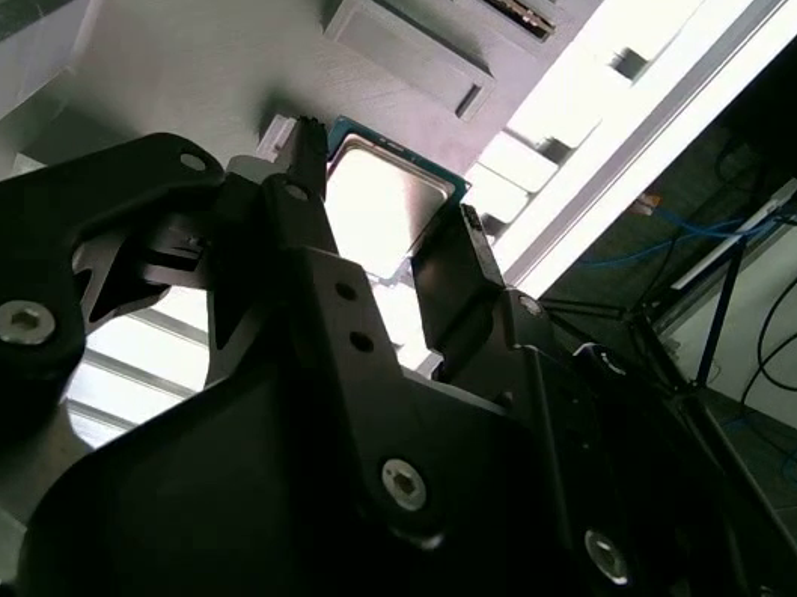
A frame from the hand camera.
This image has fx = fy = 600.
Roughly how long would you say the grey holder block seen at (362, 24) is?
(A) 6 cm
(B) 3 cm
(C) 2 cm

(A) 6 cm

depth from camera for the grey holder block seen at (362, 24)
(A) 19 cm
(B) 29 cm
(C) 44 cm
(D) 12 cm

(A) 19 cm

